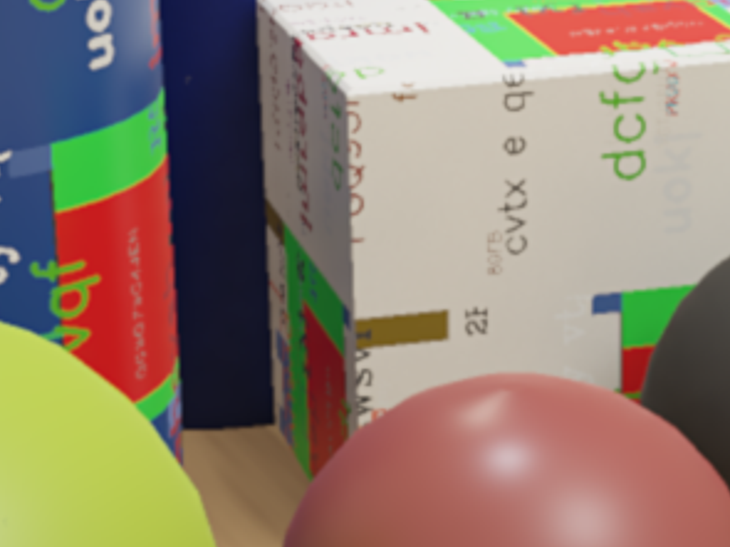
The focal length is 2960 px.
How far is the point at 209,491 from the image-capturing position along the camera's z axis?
46.8 centimetres

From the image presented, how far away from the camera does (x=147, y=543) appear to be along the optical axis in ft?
0.987

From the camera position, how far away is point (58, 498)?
0.294 m

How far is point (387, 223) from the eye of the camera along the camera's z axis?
0.418 meters
